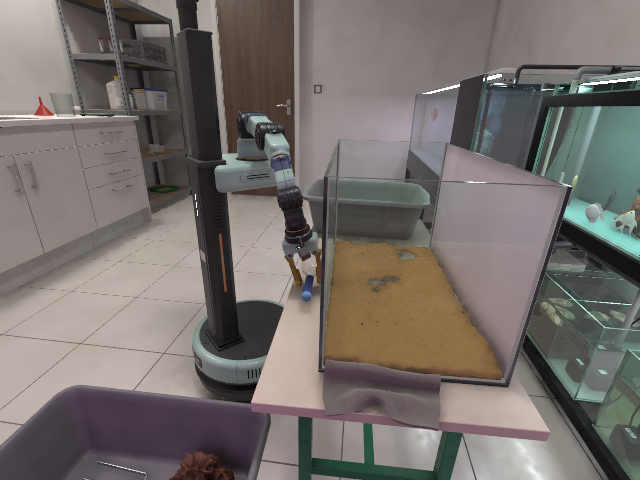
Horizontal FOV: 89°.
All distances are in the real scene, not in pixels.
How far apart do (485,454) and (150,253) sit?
89.72 inches

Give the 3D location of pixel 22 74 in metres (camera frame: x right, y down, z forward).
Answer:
(-2.128, -1.184, 2.329)

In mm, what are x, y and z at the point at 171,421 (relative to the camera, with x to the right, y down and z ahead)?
(-308, 376, 675)

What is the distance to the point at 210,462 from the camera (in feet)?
2.002

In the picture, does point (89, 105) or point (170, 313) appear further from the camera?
point (89, 105)

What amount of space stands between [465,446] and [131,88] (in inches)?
150.97

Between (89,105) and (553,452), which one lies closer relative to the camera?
(553,452)

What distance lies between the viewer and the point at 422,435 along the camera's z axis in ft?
3.585

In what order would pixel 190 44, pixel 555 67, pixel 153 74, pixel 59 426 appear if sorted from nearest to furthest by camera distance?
pixel 59 426, pixel 190 44, pixel 555 67, pixel 153 74

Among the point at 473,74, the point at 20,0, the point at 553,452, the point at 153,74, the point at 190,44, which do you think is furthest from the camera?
the point at 153,74

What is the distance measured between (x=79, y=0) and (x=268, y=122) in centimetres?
312.8

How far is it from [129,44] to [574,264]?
4026 mm

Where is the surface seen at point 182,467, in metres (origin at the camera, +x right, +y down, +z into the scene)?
(-0.260, 0.430, 0.616)

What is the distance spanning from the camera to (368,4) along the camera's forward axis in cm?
316.7

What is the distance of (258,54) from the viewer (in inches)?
132.20

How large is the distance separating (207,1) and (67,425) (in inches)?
154.66

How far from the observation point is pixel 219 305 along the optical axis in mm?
1109

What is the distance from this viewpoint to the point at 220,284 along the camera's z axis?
1084 mm

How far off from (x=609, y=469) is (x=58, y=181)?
9.364 ft

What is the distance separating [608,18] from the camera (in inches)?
64.27

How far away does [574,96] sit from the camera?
3.762 feet

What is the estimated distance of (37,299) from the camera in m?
1.784

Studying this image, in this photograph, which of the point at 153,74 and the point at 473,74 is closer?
the point at 473,74
